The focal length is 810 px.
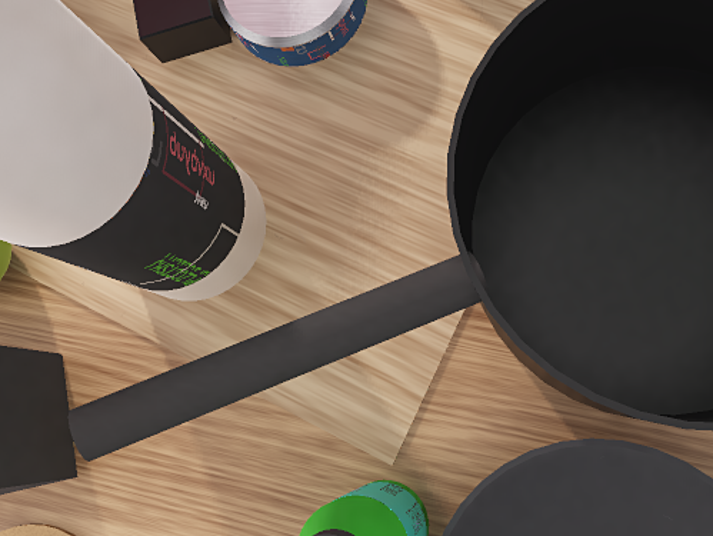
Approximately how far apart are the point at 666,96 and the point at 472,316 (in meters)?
0.160

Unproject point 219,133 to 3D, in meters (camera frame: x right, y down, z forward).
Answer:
(-0.082, -0.081, 0.482)

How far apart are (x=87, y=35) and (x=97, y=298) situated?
0.230m

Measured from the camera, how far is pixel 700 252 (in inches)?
16.39

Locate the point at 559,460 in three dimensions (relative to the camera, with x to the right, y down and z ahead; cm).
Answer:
(9.7, 9.2, 38.8)

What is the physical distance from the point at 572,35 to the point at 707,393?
0.191 m

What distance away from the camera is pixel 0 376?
41.2 cm

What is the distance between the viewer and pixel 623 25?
0.392 metres

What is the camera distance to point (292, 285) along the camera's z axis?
45.7cm

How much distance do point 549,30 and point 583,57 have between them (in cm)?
5.6

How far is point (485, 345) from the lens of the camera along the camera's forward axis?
1.424 feet

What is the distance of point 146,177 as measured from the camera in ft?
1.041

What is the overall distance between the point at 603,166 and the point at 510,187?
0.167ft

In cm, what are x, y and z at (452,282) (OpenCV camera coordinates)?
(3.9, 0.6, 32.4)

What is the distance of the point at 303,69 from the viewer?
480 millimetres

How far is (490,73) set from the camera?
1.156ft

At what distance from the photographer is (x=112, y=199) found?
0.304 metres
